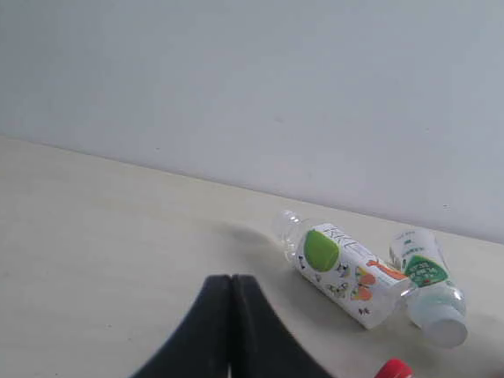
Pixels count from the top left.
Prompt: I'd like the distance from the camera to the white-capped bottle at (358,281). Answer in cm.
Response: about 44.8 cm

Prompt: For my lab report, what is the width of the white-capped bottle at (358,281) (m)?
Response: about 0.067 m

